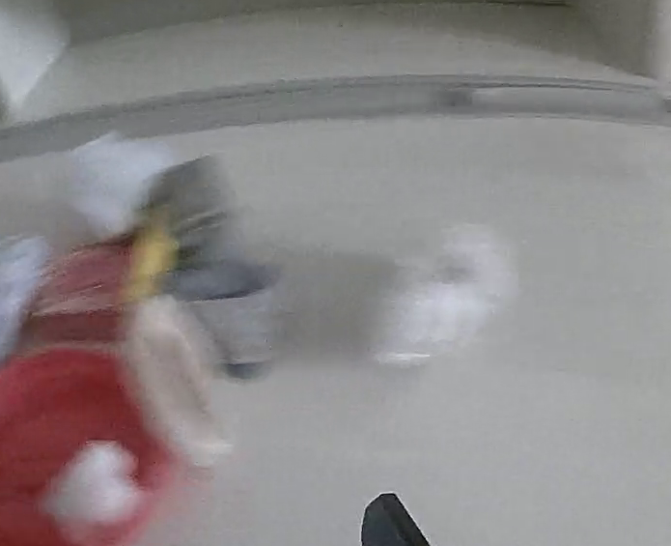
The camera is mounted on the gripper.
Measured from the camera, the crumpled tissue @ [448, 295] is 8 inches away.
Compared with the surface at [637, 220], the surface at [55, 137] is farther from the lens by 4 inches.
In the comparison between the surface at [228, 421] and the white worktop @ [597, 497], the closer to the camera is the white worktop @ [597, 497].
